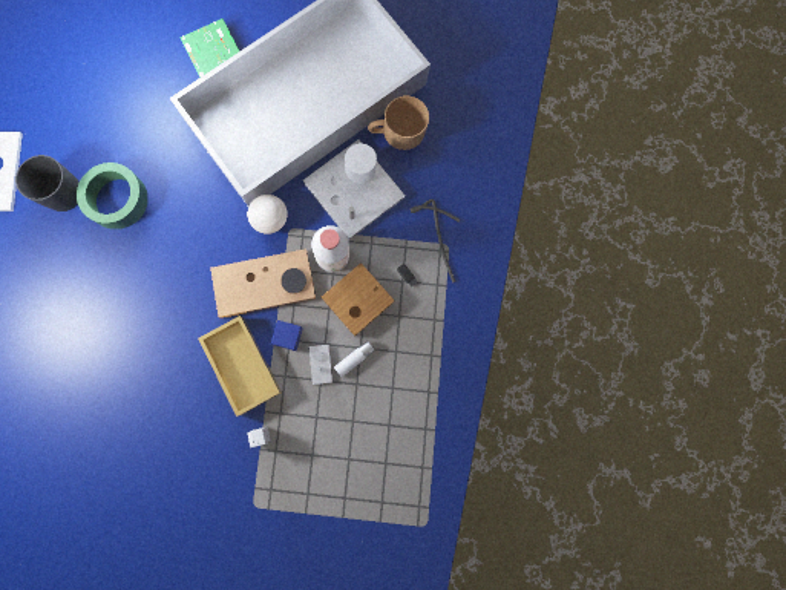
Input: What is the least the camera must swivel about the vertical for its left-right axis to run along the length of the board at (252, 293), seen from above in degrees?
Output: 12
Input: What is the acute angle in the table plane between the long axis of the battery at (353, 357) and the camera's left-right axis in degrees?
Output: 39
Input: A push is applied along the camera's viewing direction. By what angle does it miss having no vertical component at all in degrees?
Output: 82
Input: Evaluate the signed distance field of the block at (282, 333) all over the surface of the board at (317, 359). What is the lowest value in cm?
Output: 1.9
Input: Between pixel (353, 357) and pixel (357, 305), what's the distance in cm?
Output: 8.5
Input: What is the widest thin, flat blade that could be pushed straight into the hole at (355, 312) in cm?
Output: 2.0
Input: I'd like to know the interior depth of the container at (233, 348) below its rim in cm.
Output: 3.1
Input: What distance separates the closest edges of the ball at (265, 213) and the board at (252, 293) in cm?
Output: 3.7
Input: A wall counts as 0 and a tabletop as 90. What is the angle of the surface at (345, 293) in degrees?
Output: 90
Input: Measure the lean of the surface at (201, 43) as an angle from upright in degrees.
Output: 90
